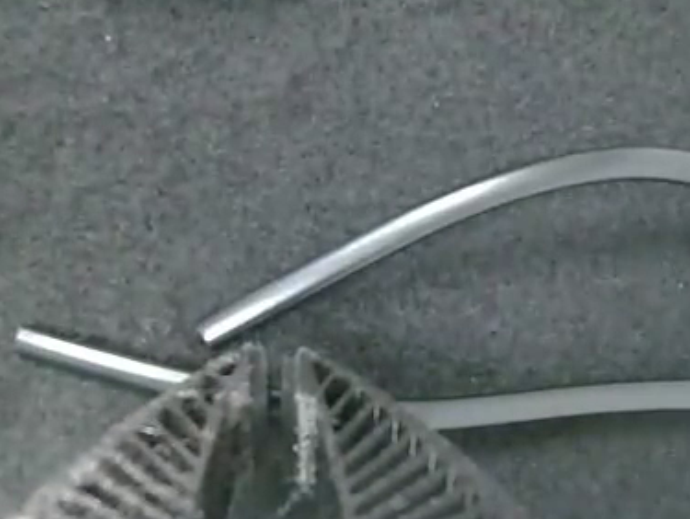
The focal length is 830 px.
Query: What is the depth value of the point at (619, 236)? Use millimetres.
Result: I'd say 155 mm.
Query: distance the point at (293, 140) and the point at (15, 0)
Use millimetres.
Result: Around 53 mm, point to point.
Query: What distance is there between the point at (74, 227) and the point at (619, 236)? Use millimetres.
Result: approx 97 mm
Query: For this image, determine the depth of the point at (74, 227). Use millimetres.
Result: Roughly 142 mm.
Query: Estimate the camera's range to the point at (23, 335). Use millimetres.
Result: Roughly 139 mm.
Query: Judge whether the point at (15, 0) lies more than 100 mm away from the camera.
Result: Yes.
